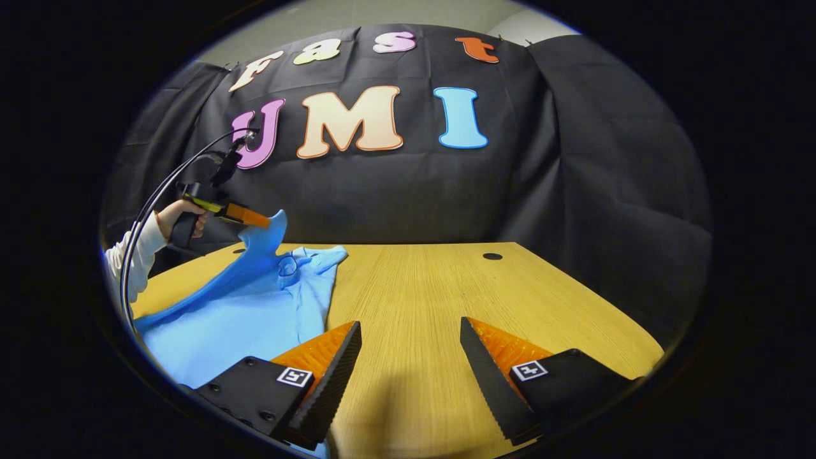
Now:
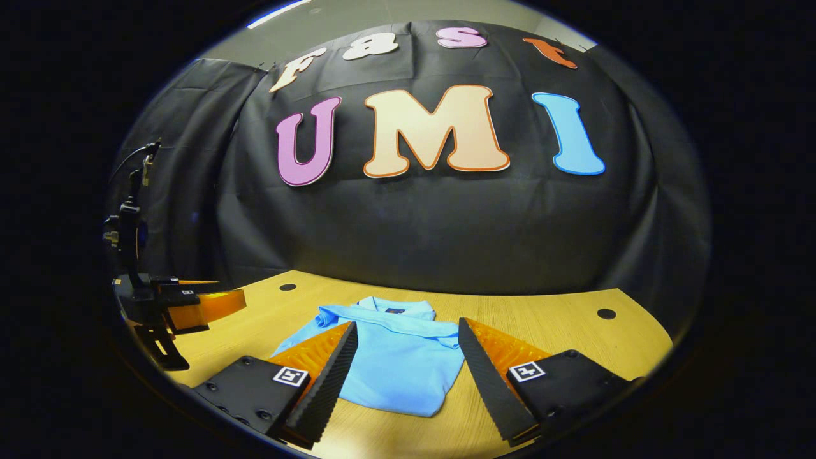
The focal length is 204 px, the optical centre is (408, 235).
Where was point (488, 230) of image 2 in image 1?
[384, 192]
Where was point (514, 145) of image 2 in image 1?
[411, 129]
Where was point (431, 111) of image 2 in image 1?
[349, 108]
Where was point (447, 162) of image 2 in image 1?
[356, 145]
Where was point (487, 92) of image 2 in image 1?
[395, 90]
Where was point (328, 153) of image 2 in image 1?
[272, 142]
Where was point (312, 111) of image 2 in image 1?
[262, 109]
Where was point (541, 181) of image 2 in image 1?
[426, 154]
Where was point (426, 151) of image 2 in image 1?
[341, 137]
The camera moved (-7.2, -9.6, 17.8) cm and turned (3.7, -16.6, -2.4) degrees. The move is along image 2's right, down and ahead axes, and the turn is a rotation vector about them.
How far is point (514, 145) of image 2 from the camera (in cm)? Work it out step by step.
Match in image 1: (411, 129)
Lens distortion: too large to triangulate
Estimated depth ~ 40.0 cm
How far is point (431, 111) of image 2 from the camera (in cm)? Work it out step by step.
Match in image 1: (349, 108)
Lens distortion: too large to triangulate
Estimated depth ~ 43.8 cm
